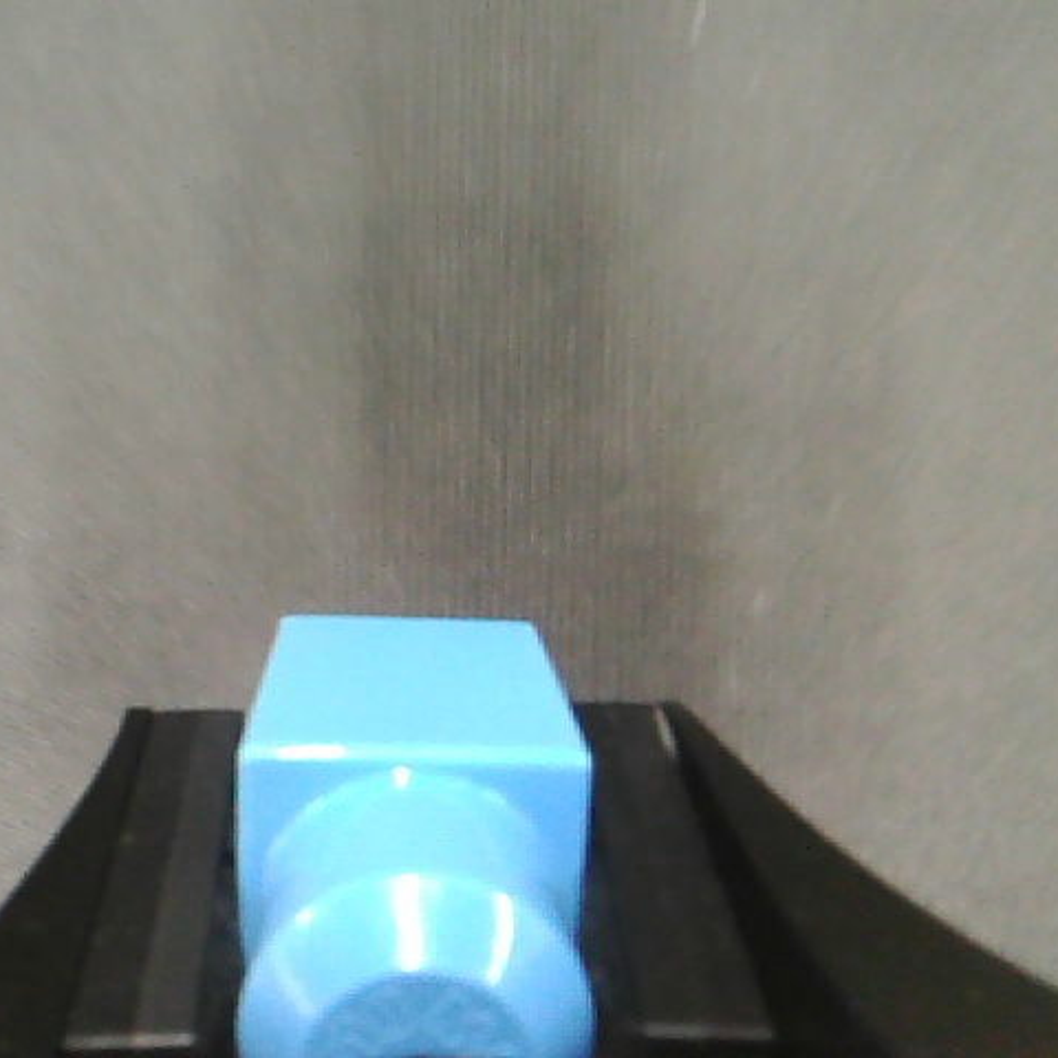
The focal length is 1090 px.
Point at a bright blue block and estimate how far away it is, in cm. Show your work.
Location: (417, 765)
Edge pixels: (239, 837), (585, 837)
Size in pixels = 585 − 239 = 346 px
True size ≈ 2.8 cm
Distance from the camera = focal length × true size / size in pixels = 1090 × 2.8 / 346 = 8.8 cm
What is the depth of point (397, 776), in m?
0.087
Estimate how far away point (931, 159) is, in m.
0.219
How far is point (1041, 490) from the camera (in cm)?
21.8
